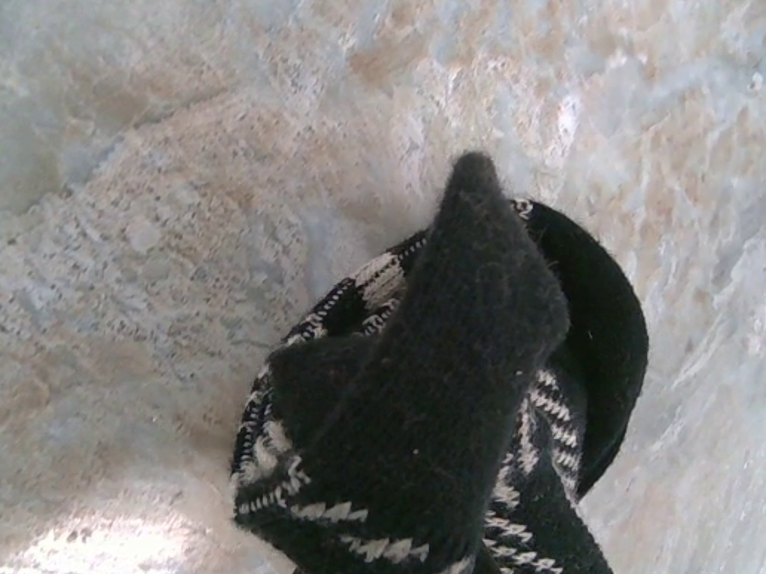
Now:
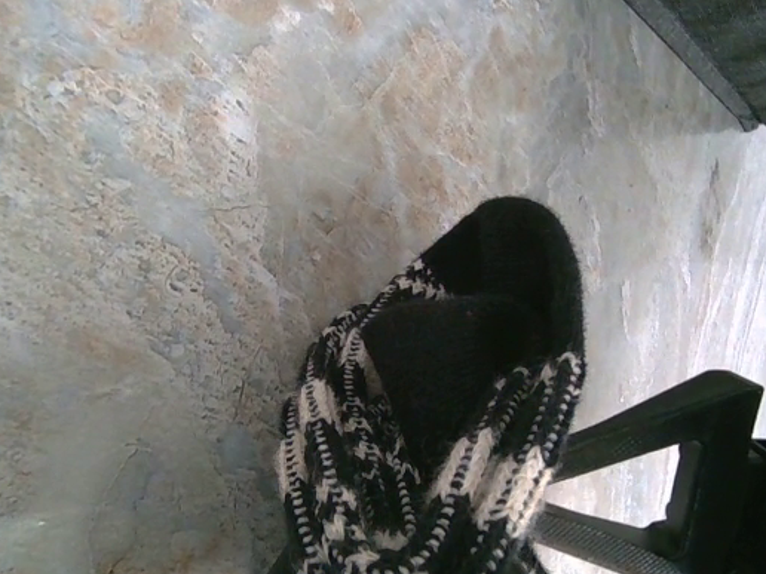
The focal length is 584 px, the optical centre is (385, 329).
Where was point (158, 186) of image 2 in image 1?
[515, 142]
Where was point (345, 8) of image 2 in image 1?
[652, 62]
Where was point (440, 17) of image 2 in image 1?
[709, 87]
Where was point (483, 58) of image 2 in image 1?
[728, 127]
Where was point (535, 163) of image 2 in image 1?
[740, 224]
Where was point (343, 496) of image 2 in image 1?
moved
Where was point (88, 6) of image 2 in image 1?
[522, 21]
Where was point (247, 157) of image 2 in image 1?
[565, 143]
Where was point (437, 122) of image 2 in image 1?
[683, 164]
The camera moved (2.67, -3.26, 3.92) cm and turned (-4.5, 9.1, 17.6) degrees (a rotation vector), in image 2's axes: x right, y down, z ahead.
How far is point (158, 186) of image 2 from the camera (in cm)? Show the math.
In image 1: (515, 142)
Lens distortion: small
With the camera's turn undone = (515, 142) rotated by (4.5, -9.1, -17.6) degrees = (354, 77)
Shift in x = 354 - 158 = 196 px
Pixels from centre = 354 - 385 = -31 px
Depth = (focal length * move right - pixels from centre * move ahead) / shift = (584 * 2.67 - (-31) * 3.92) / 196 = (1559.28 - (-121.52)) / 196 = 1680.8 / 196 = 8.6 cm
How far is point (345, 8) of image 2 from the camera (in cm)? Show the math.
In image 1: (652, 62)
Lens distortion: small
With the camera's turn undone = (652, 62) rotated by (4.5, -9.1, -17.6) degrees = (459, -36)
Shift in x = 459 - 345 = 114 px
Pixels from centre = 459 - 385 = 74 px
Depth = (focal length * move right - pixels from centre * move ahead) / shift = (584 * 2.67 - 74 * 3.92) / 114 = (1559.28 - 290.08) / 114 = 1269.2 / 114 = 11.1 cm
